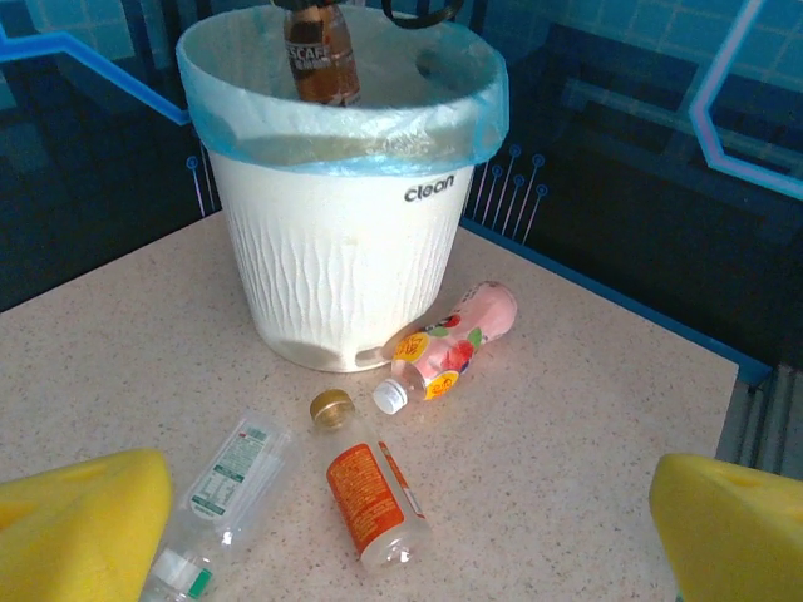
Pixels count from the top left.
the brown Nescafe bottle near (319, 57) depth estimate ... 0.372 m
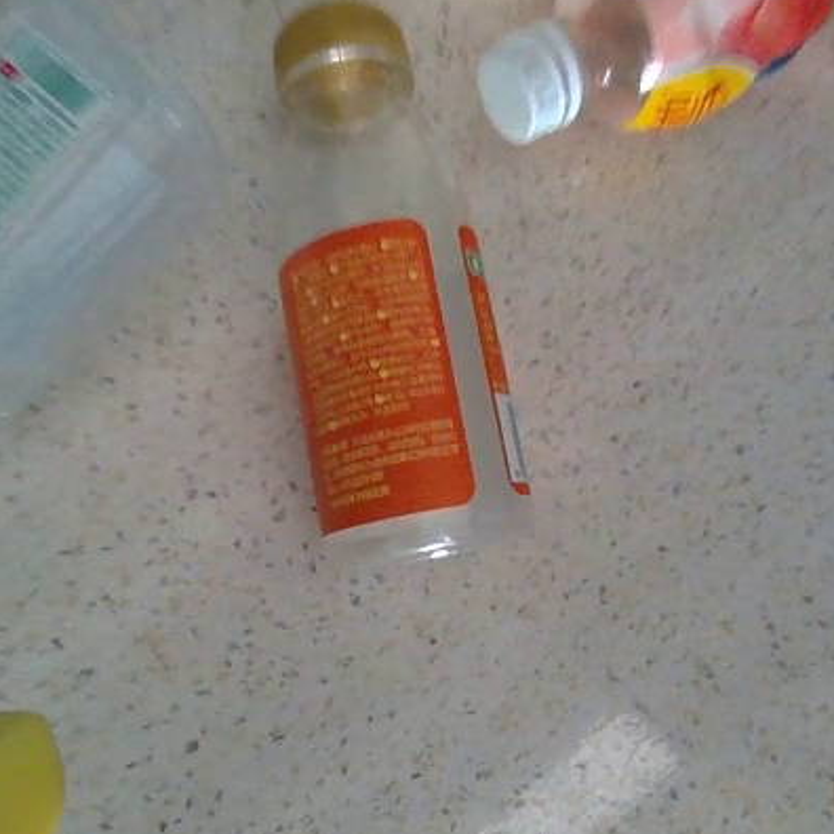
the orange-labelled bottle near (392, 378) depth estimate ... 0.202 m
